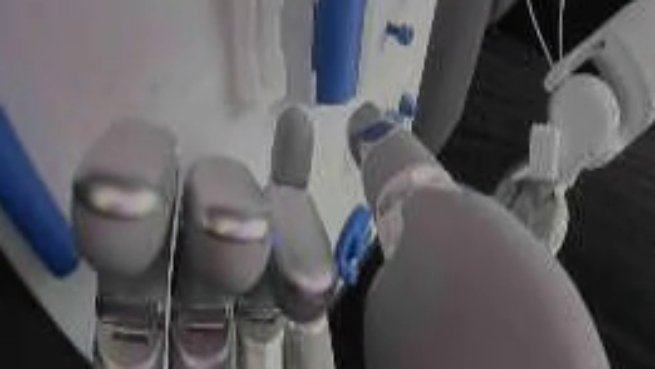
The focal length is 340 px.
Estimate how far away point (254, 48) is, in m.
0.148
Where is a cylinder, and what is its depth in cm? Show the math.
Location: (337, 28)
Endpoints: (314, 27), (362, 33)
Size in the image = √((362 − 314)² + (33 − 27)²) = 48 px
Real size ≈ 2.3 cm
Depth = focal length × real size / size in the image = 340 × 2.3 / 48 = 16.3 cm
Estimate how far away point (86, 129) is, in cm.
9.5
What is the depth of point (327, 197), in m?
0.283
